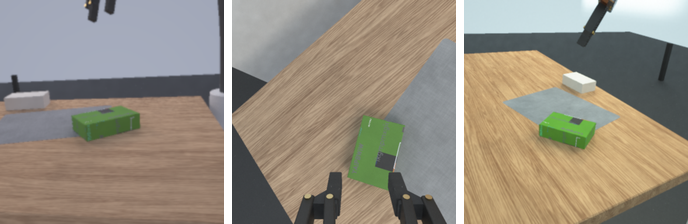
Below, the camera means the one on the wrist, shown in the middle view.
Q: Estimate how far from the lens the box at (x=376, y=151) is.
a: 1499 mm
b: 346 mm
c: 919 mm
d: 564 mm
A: b: 346 mm
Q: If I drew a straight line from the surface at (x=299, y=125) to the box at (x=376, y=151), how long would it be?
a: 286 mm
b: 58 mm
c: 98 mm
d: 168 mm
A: d: 168 mm
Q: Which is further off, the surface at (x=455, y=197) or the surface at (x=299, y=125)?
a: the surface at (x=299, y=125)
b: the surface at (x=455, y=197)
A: a: the surface at (x=299, y=125)
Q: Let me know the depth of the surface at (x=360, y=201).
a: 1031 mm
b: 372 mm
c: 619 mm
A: b: 372 mm
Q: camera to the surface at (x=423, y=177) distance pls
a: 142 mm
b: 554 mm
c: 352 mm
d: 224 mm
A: c: 352 mm
